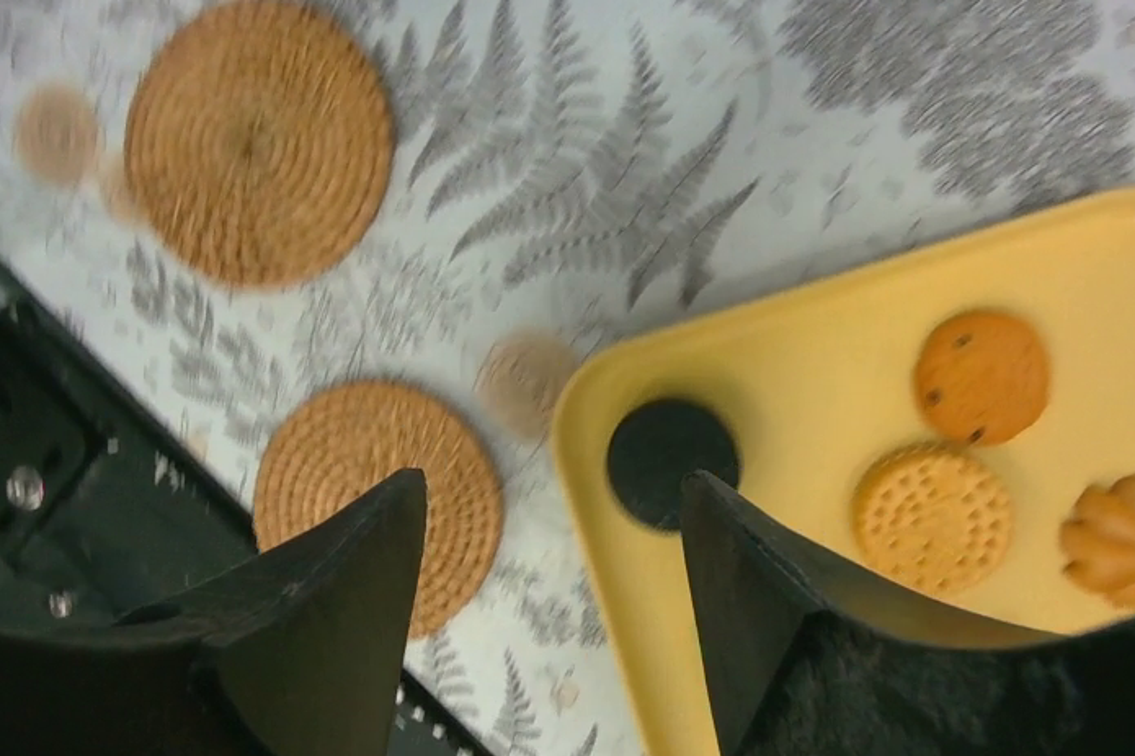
Operator: Horizontally in the photo, is the path from the woven coaster @ (257, 126) to the round brown biscuit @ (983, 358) to the right or to the left? Answer in JSON.
Robot: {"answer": "right"}
Operator: Quick check: is the round brown biscuit less than 3cm wide? Answer in JSON.
Robot: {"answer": false}
Operator: If someone slid the round brown biscuit over to the woven coaster @ (257, 126), would it travel up or down in the frame? Answer in JSON.
Robot: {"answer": "up"}
